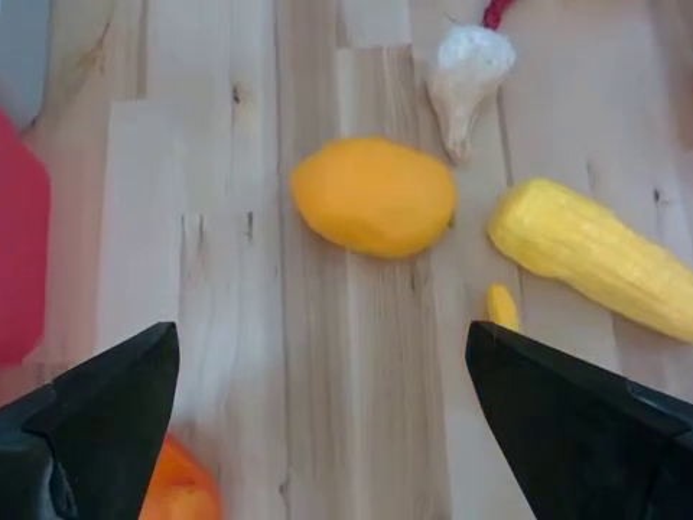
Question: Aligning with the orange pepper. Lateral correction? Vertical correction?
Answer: It needs 4.7 cm to the left and 8.9 cm down.

